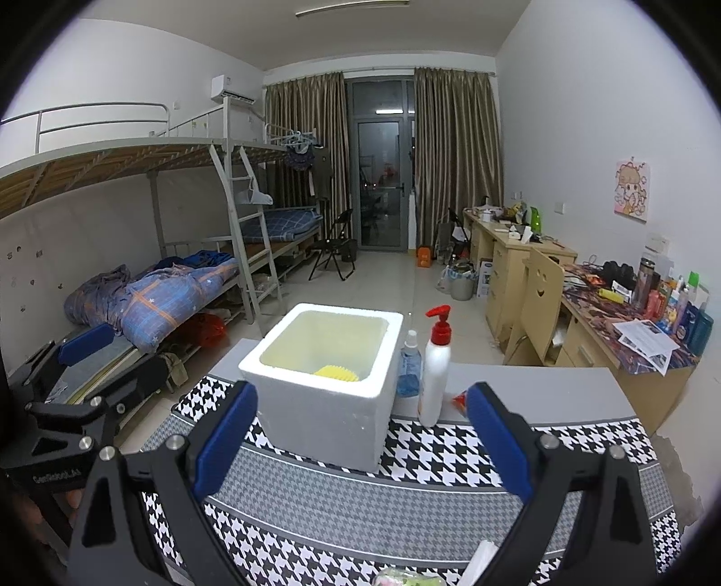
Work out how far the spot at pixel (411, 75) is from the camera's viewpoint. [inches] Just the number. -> 107.9
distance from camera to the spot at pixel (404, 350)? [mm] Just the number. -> 446
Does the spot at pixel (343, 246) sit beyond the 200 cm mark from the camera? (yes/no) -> yes
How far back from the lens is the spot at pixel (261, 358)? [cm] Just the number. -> 32.9
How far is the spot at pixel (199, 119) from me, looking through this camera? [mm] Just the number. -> 2160
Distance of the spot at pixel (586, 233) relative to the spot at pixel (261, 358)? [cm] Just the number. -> 197.4
